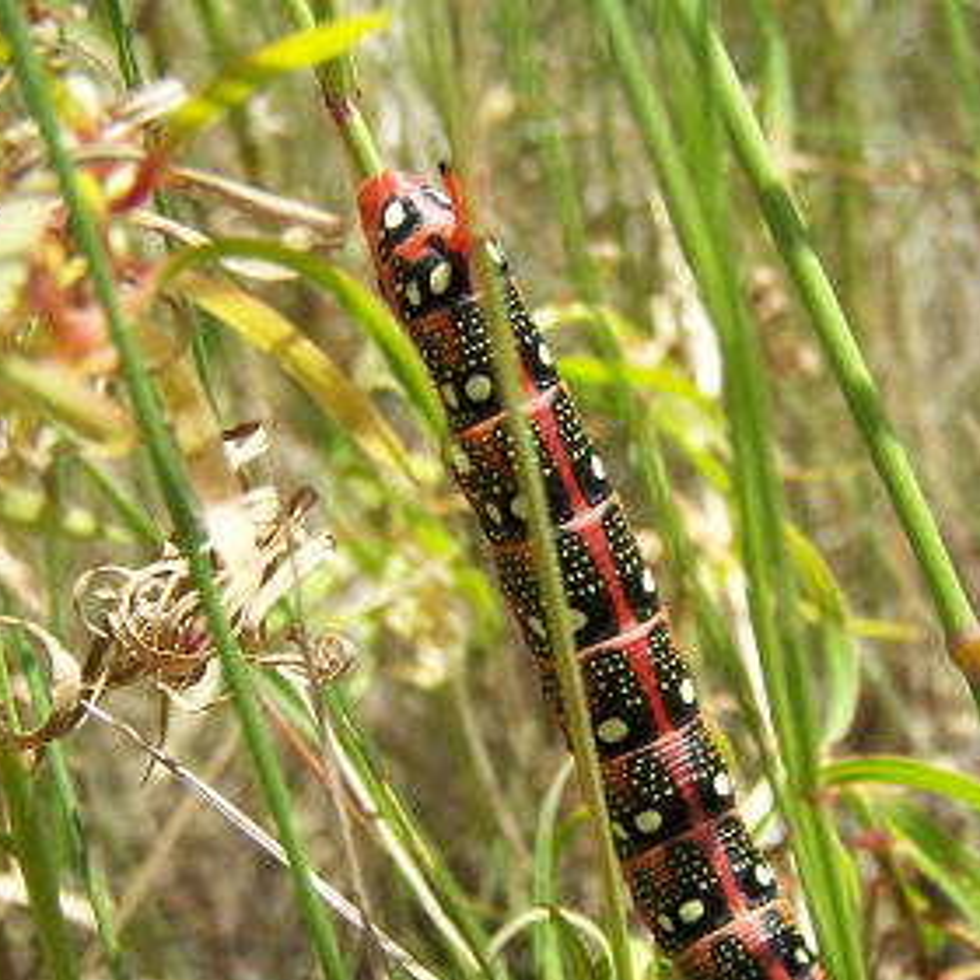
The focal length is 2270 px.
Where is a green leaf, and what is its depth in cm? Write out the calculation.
Pixel: (264, 71)
Edges: (155, 152), (383, 12)
Size in pixels = √((383 - 155)² + (152 - 12)²) = 268 px
Actual size ≈ 1.9 cm
Depth = focal length · actual size / size in pixels = 2270 · 1.9 / 268 = 16.1 cm
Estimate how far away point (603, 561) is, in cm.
22.6
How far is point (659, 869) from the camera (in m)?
0.235
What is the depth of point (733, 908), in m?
0.235
